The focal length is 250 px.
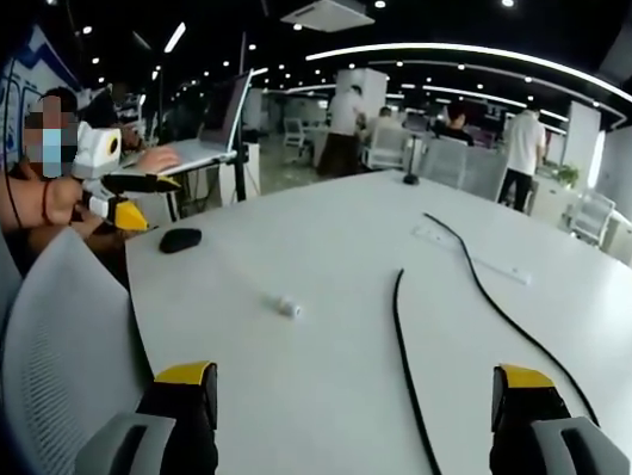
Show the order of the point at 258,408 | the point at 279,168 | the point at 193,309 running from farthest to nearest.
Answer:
1. the point at 279,168
2. the point at 193,309
3. the point at 258,408

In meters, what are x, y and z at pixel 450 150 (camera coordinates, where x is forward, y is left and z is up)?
(1.107, -0.670, 0.451)

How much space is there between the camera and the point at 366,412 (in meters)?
0.205

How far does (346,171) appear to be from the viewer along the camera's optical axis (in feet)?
12.446

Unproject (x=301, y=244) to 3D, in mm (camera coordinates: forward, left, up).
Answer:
(514, 30, -13)

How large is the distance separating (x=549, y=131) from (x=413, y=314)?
5.971m

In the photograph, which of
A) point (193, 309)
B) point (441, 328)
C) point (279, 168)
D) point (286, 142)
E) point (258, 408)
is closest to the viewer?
point (258, 408)

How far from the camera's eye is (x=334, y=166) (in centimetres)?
388.3

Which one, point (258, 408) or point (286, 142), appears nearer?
point (258, 408)

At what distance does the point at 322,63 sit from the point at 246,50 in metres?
5.439

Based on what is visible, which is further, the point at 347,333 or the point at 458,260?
the point at 458,260

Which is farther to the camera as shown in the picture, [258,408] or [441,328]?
[441,328]

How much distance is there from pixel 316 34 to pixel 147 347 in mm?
5125

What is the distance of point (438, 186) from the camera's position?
3.323ft

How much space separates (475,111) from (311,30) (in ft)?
10.285

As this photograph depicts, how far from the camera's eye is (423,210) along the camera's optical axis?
2.351ft

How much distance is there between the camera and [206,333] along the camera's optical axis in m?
0.296

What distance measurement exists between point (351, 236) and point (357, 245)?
3.9 cm

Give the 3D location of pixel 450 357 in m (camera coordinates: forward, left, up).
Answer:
(0.258, -0.164, -0.150)

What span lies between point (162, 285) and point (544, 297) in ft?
2.348

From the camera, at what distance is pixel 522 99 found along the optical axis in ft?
11.673

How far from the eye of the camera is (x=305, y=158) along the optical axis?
191.26 inches

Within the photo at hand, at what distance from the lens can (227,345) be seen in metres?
0.281
